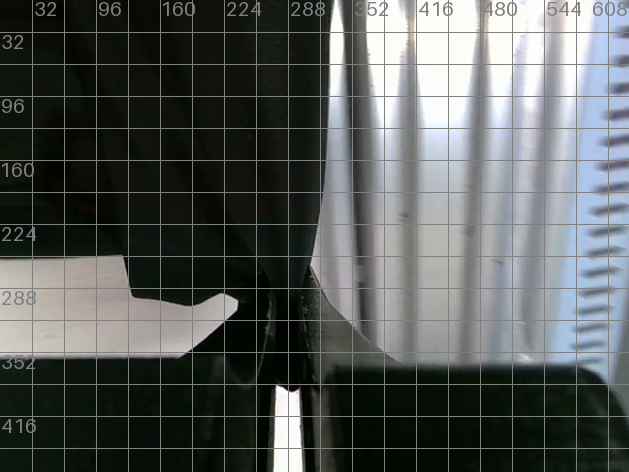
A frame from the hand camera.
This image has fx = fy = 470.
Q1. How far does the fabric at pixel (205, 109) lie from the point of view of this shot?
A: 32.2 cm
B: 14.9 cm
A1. B

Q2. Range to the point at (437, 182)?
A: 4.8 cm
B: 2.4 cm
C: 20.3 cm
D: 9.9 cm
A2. C

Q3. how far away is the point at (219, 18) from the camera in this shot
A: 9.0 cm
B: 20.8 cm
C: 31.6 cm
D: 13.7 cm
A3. D

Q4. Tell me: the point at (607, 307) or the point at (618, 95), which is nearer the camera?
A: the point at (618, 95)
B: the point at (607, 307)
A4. A

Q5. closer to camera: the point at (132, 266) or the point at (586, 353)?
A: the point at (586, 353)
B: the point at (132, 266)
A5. B

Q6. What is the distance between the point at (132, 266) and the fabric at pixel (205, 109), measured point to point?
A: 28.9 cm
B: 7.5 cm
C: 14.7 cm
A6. B

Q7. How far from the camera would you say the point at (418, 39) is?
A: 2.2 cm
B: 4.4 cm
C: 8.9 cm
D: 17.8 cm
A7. D

